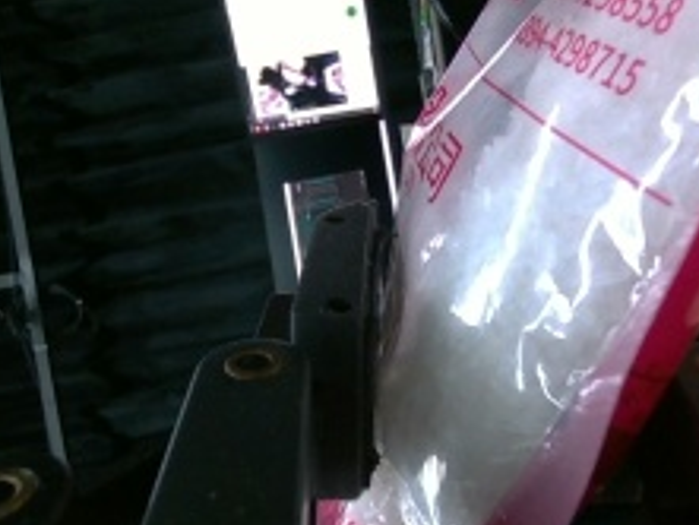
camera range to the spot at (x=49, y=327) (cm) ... 267.0
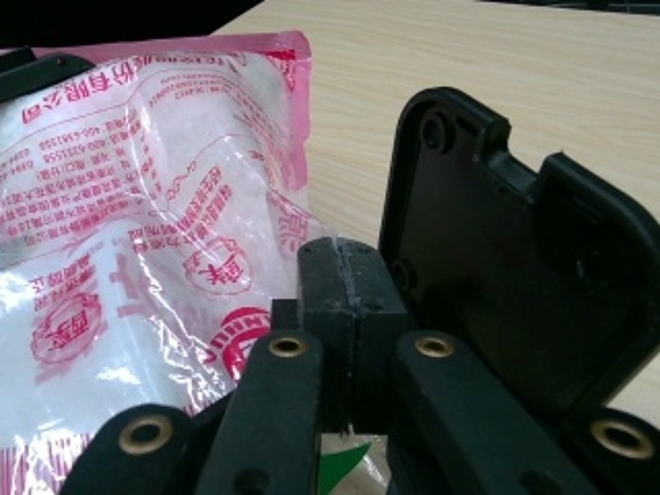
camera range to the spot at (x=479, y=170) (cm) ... 9.5
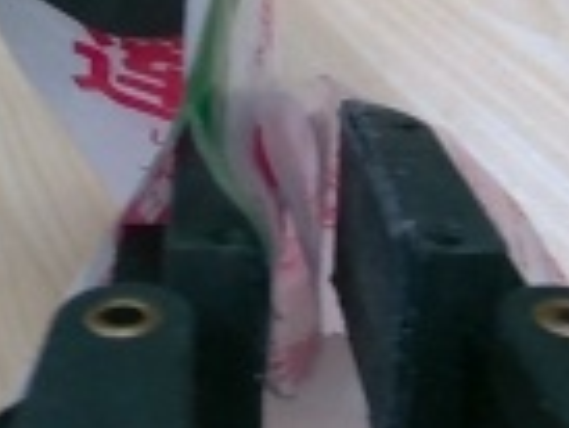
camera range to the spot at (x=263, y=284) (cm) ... 7.9
